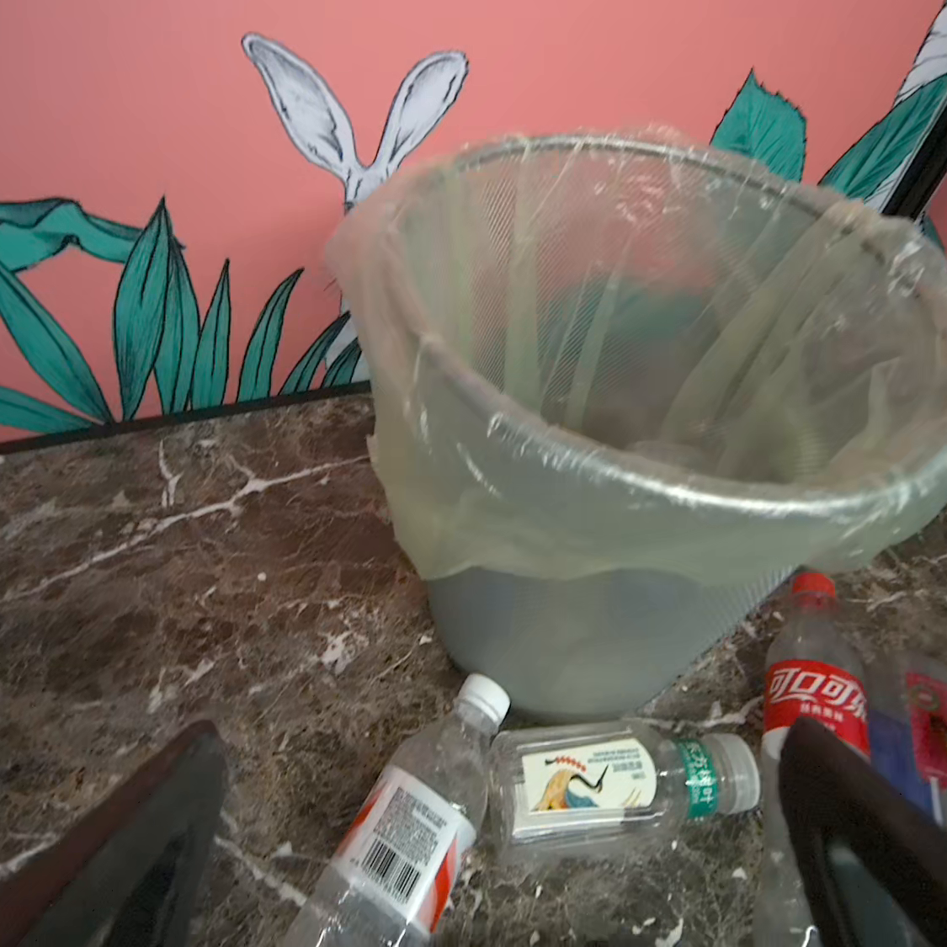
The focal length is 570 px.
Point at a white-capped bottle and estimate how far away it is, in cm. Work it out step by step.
Location: (375, 902)
Endpoints: (366, 798), (462, 855)
Size in pixels = sqrt((462 - 366)**2 + (855 - 798)**2) = 112 px
Actual size ~ 5.8 cm
Distance from the camera = focal length * actual size / size in pixels = 570 * 5.8 / 112 = 29.5 cm
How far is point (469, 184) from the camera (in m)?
0.315
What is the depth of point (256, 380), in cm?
57.6
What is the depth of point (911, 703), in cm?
36.9
